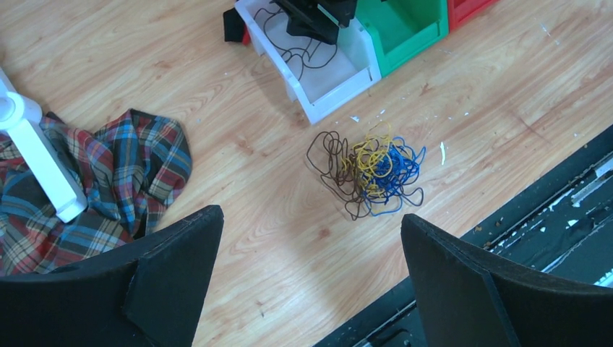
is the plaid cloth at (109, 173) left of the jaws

yes

